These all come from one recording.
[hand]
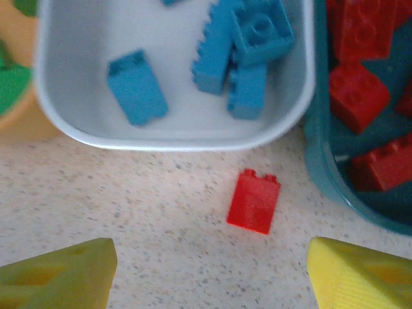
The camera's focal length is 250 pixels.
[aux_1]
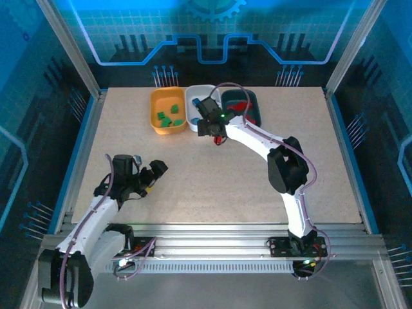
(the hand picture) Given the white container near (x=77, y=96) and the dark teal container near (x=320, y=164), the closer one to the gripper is the dark teal container.
